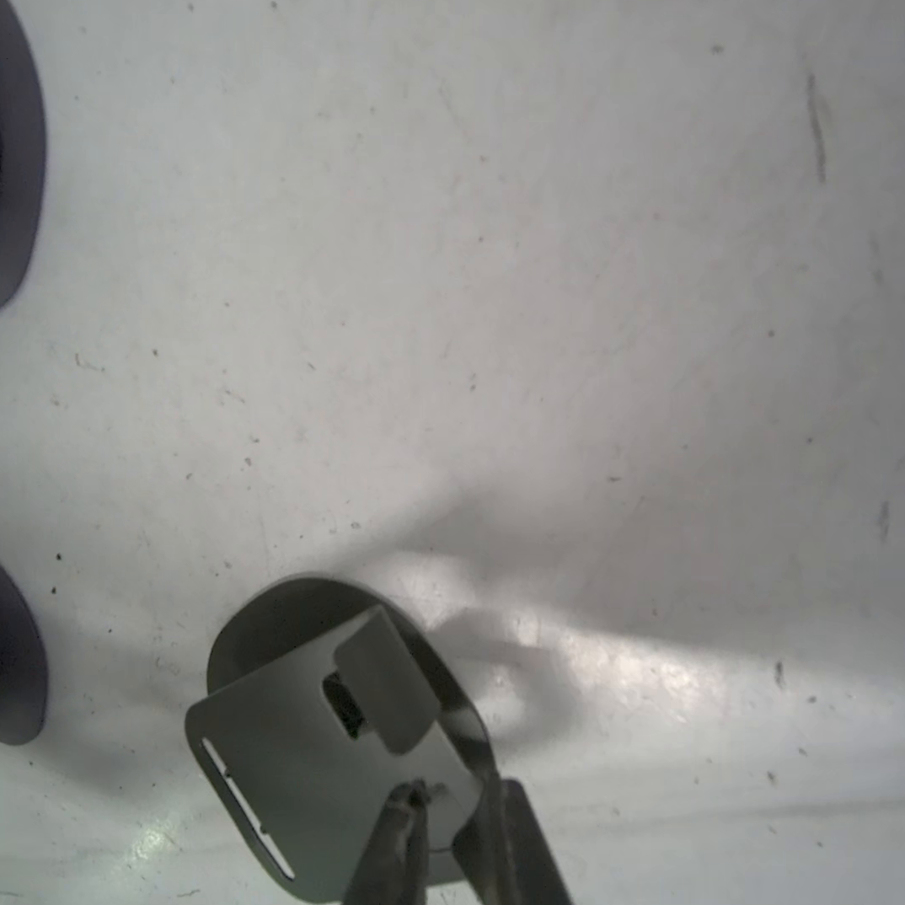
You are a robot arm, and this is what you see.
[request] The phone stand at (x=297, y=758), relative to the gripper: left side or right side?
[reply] left
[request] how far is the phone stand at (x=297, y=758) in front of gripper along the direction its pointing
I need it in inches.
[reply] ~1.0in
